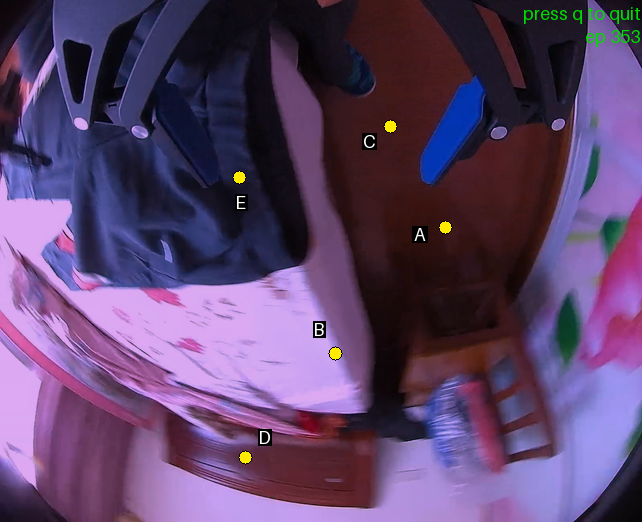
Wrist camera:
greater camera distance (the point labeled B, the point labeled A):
the point labeled A
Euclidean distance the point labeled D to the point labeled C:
216 centimeters
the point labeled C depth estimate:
67 centimeters
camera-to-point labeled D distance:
130 centimeters
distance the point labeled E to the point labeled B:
43 centimeters
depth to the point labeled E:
21 centimeters
